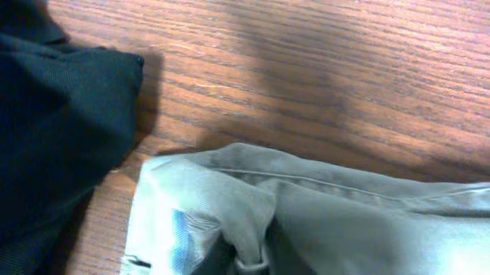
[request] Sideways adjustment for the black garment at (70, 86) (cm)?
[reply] left: 7.6
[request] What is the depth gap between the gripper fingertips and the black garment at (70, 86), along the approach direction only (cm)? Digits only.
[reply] 3.5
